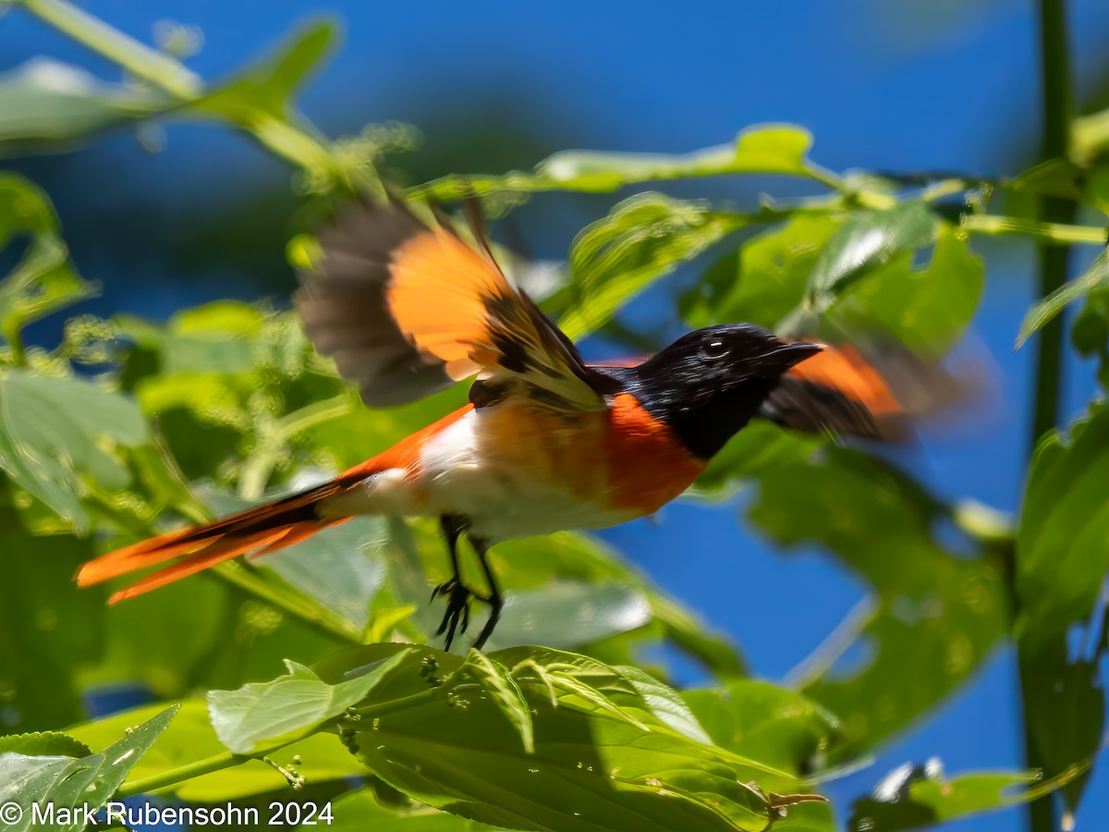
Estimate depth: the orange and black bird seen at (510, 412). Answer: 36.3 cm or so.
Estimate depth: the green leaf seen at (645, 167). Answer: 43.1 cm or so.
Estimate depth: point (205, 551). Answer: 37.7 cm or so.
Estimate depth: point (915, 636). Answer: 51.2 cm or so.
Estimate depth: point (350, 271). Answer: 32.9 cm or so.
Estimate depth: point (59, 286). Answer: 48.2 cm or so.
